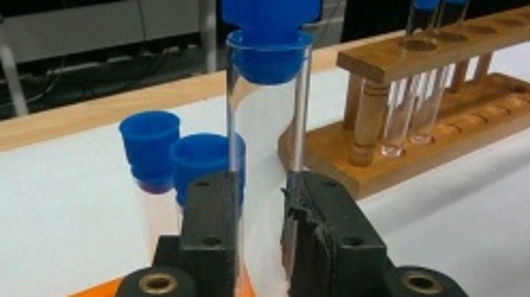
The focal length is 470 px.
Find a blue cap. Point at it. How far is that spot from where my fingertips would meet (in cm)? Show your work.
Where the fingertips would meet: pixel (257, 228), depth ≈ 11.4 cm
Blue cap: pixel (150, 129), depth ≈ 12.6 cm
Ahead = object depth - fingertip depth = 12.6 - 11.4 = 1.2 cm
Right of the fingertips ≈ -2.8 cm
Down from the fingertips ≈ -2.6 cm
Straight-line distance = √(ahead² + right² + down²) = √(1.2² + (-2.8)² + (-2.6)²) = 4.0 cm
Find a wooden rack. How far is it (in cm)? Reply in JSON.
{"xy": [496, 105], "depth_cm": 36.9}
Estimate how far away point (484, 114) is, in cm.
35.5
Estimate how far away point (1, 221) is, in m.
0.278
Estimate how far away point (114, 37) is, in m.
1.716
